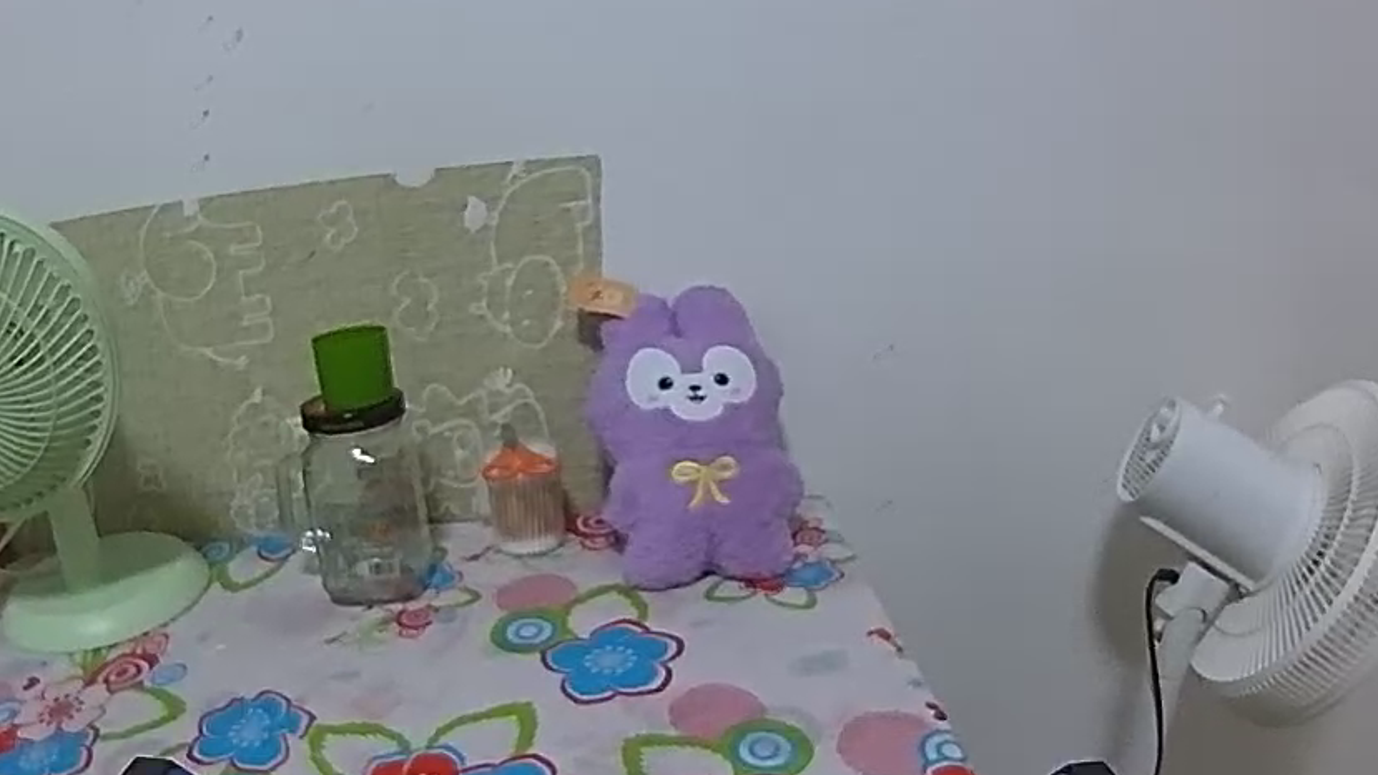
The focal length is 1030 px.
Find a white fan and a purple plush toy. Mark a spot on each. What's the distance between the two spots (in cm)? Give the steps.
White fan: at (1312, 533), depth ≈ 64.7 cm
Purple plush toy: at (685, 398), depth ≈ 70.3 cm
Difference in the image plane ≈ 49.0 cm
Depth difference = 70.3 - 64.7 = 5.6 cm
Total distance = √(difference in the image plane² + depth difference²) = √(49.0² + 5.6²) = 49.3 cm
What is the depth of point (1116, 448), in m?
0.843
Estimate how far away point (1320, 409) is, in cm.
69.9
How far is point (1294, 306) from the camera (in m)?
0.802
